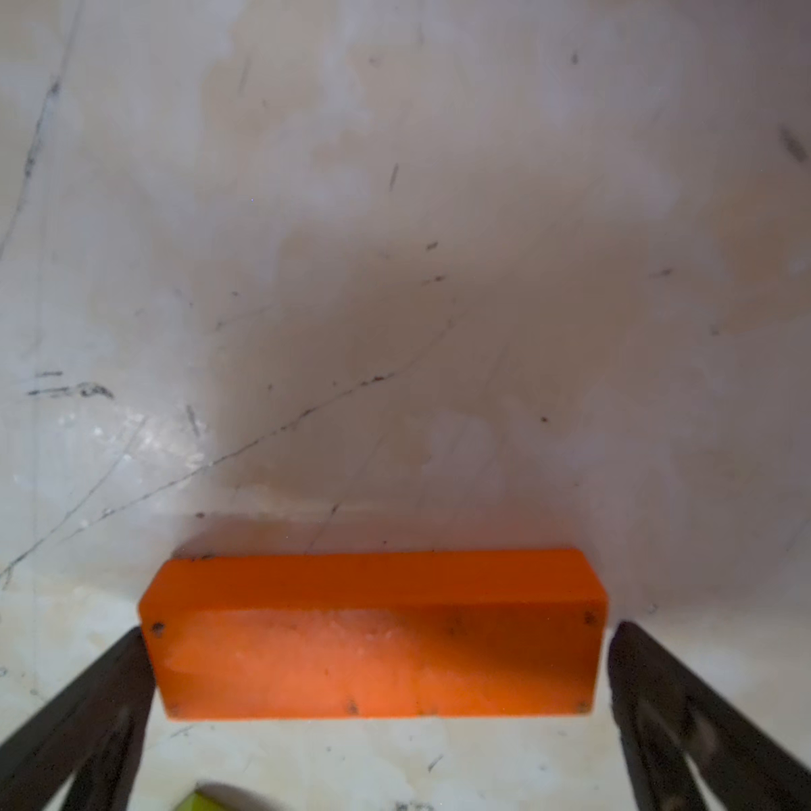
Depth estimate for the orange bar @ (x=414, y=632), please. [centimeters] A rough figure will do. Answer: 9
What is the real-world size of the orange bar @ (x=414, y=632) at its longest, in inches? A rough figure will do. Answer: 3
